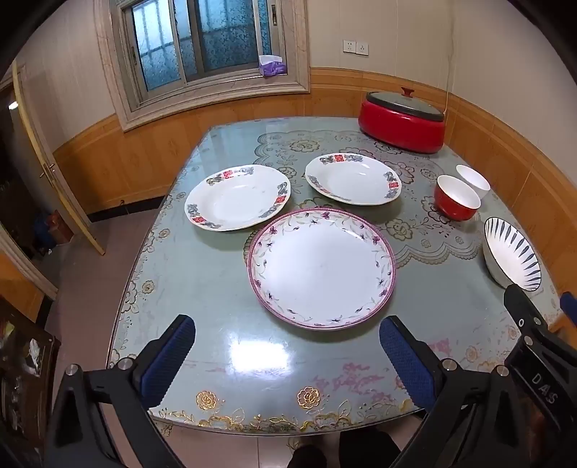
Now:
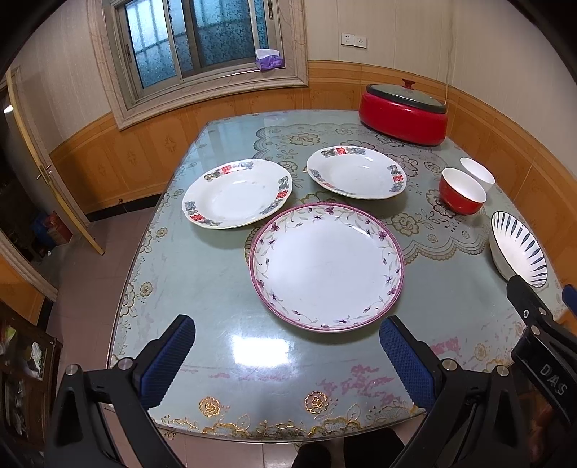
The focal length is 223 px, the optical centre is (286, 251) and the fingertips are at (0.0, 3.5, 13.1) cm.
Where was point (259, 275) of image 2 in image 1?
[256, 275]
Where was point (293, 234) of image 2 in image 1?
[290, 237]
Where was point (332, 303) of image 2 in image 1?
[325, 302]
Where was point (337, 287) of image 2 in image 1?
[330, 288]
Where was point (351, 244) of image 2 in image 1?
[346, 248]
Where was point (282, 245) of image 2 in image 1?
[279, 248]
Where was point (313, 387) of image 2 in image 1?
[305, 383]
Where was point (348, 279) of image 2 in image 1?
[342, 281]
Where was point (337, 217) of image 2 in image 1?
[333, 222]
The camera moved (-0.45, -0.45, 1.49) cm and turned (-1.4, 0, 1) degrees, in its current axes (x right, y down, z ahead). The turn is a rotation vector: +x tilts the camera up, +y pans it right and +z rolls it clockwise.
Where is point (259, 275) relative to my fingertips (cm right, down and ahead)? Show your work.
Match in image 1: (256, 275)
Lens distortion: small
Without the rotation = (256, 275) rotated by (1.4, 0, -1) degrees = (256, 270)
Parallax in y = 270 - 275 = -5 px, too small to triangulate
Estimated depth ~ 27.3 cm
Right of the camera = (x - centre x) * depth / focal length = (259 - 286) * 27.3 / 223 = -3.3 cm
Down from the camera = (y - centre y) * depth / focal length = (275 - 251) * 27.3 / 223 = 2.9 cm
From the fingertips = (right, down, depth) - fingertips = (-3.3, 2.9, 27.3) - (0.0, 3.5, 13.1) = (-3.3, -0.6, 14.2) cm
Between the fingers? no
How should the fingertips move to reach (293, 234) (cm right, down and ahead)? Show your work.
Match in image 1: (290, 237)
Lens distortion: small
Without the rotation = (290, 237) rotated by (1.4, 0, -1) degrees = (290, 231)
Parallax in x = 290 - 293 = -3 px, too small to triangulate
Estimated depth ~ 32.6 cm
Right of the camera = (x - centre x) * depth / focal length = (293 - 286) * 32.6 / 223 = 1.0 cm
Down from the camera = (y - centre y) * depth / focal length = (234 - 251) * 32.6 / 223 = -2.5 cm
From the fingertips = (right, down, depth) - fingertips = (1.0, -2.5, 32.6) - (0.0, 3.5, 13.1) = (1.0, -6.0, 19.5) cm
Between the fingers? no
